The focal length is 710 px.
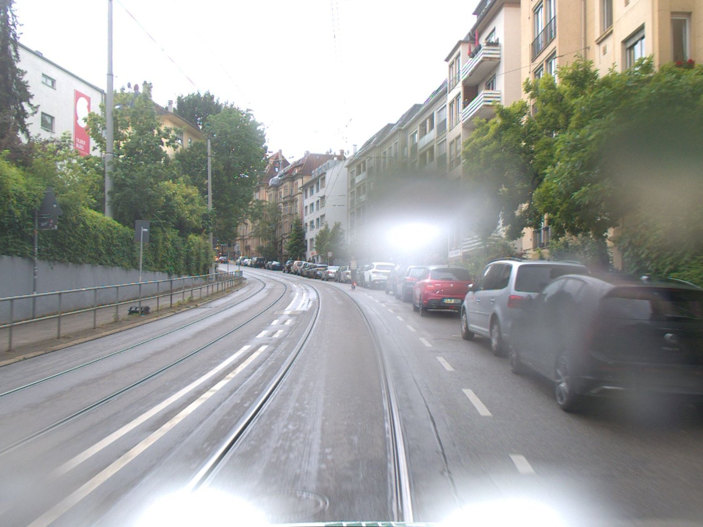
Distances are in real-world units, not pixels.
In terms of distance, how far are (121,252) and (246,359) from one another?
53.3 ft

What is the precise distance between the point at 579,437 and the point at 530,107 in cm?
1600

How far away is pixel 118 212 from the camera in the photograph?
98.7ft

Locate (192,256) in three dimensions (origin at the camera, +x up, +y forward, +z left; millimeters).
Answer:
(425, 42322, 9496)

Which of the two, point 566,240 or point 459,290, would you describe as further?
point 566,240

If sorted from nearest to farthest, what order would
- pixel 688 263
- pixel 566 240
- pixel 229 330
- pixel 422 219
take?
pixel 688 263 < pixel 229 330 < pixel 566 240 < pixel 422 219

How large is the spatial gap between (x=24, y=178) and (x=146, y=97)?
12.9m

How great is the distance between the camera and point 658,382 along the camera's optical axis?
6.97 m

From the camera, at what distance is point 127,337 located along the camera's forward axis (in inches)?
599

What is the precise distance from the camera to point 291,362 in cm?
1094

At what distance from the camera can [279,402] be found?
7.83 metres

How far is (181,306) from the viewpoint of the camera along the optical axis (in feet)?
79.6

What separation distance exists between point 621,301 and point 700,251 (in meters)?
8.14

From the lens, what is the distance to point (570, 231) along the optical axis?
24.4 meters

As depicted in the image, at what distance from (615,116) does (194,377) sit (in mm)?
12287

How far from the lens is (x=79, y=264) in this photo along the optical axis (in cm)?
2168

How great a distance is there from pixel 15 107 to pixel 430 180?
4681 cm

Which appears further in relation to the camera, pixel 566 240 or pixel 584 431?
pixel 566 240

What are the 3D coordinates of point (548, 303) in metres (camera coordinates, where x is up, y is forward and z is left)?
(-0.51, 9.52, -2.64)

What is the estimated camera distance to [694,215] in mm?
13001

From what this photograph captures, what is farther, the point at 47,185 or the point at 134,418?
the point at 47,185

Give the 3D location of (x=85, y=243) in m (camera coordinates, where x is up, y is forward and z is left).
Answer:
(0.58, 22.10, 8.31)

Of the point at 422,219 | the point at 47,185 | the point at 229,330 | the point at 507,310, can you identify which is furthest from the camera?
the point at 422,219
